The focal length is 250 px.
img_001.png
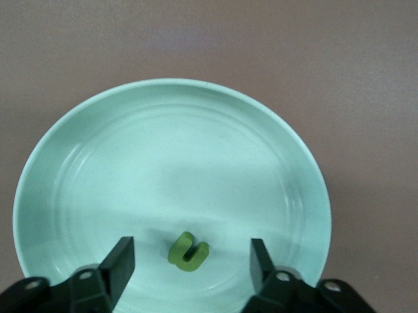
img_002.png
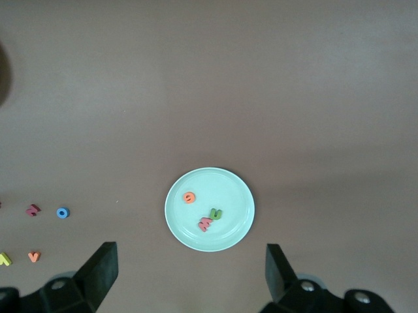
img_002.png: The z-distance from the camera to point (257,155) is 56.0 cm.
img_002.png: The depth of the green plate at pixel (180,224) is 58.1 cm.
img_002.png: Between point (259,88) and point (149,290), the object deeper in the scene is point (149,290).
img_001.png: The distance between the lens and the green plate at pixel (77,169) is 16.4 cm.
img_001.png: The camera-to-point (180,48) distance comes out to 16.0 cm.
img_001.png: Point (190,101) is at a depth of 15.5 cm.
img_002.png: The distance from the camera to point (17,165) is 57.0 cm.
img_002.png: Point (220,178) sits 56.1 cm from the camera.
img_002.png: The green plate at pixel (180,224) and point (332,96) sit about 43.9 cm from each other.
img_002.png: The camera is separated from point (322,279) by 61.1 cm.
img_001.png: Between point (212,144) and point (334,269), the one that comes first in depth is point (212,144).
